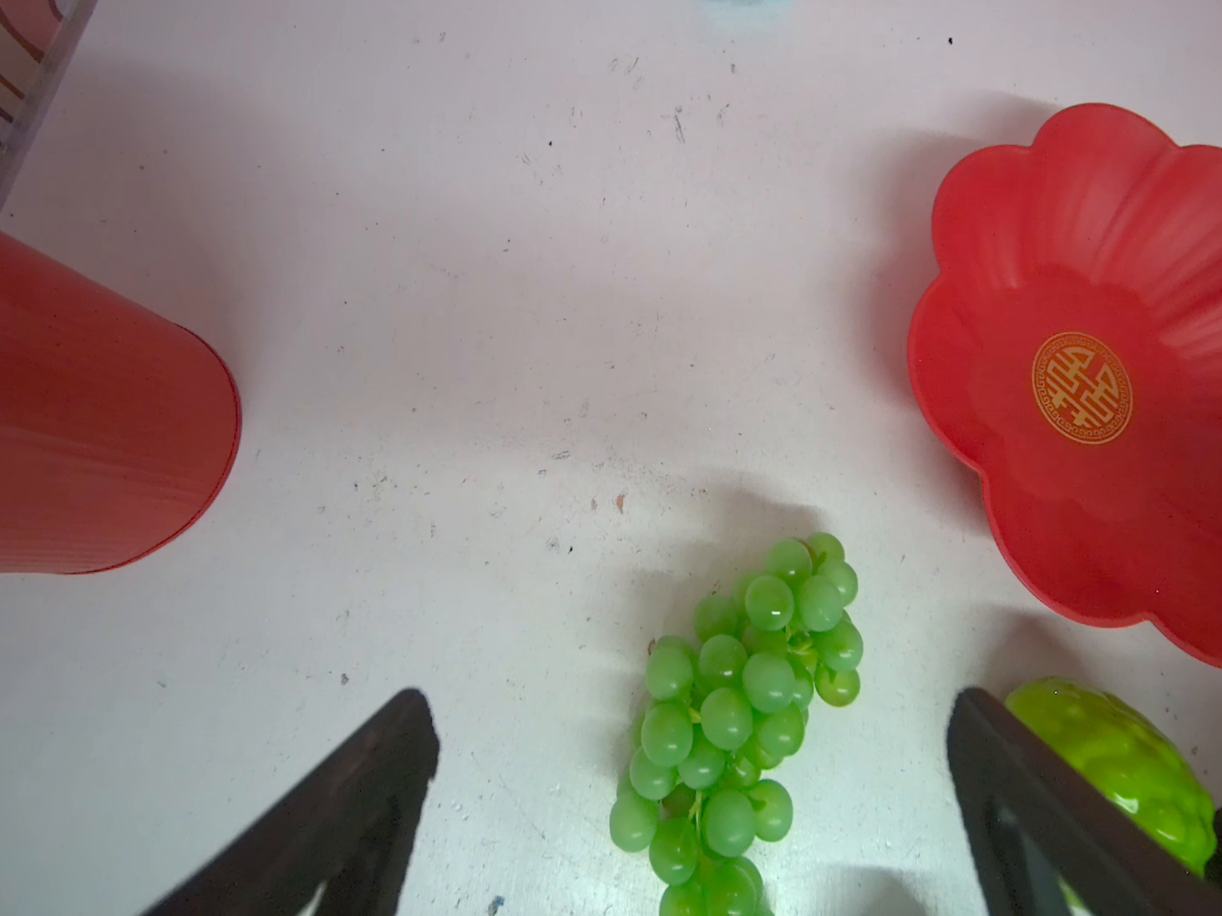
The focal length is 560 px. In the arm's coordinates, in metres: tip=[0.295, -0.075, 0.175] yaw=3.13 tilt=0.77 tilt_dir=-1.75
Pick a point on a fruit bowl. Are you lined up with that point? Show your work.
Fruit bowl: at (1155, 371)
Spot straight below the gripper: (627, 638)
Error right in the image ≈ 0.295 m
Error up in the image ≈ 0.128 m
Image right, in the arm's axes = (cos(yaw), sin(yaw)) = (cos(3.13), sin(3.13)) = (-1.000, 0.012)
Image up, in the arm's axes = (-sin(yaw), cos(yaw)) = (-0.012, -1.000)
Move = error right * image right + error up * image up = 0.295 * (-1.000, 0.012) + 0.128 * (-0.012, -1.000) = (-0.297, -0.124) m
Goal = tip + move = (0.295, -0.075) + (-0.297, -0.124) = (-0.002, -0.199) m
Distance to move = sqrt((-0.297)^2 + (-0.124)^2) = 0.322 m
Lined up (within 0.02 m)? 0.322 >= 0.02, so no
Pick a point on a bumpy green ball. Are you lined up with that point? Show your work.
Bumpy green ball: at (1105, 740)
Spot straight below the gripper: (627, 638)
Error right in the image ≈ 0.181 m
Error up in the image ≈ -0.034 m
Image right, in the arm's axes = (cos(yaw), sin(yaw)) = (cos(3.13), sin(3.13)) = (-1.000, 0.012)
Image up, in the arm's axes = (-sin(yaw), cos(yaw)) = (-0.012, -1.000)
Move = error right * image right + error up * image up = 0.181 * (-1.000, 0.012) + (-0.034) * (-0.012, -1.000) = (-0.181, 0.036) m
Goal = tip + move = (0.295, -0.075) + (-0.181, 0.036) = (0.114, -0.039) m
Distance to move = sqrt((-0.181)^2 + 0.036^2) = 0.185 m
Lined up (within 0.02 m)? 0.185 >= 0.02, so no
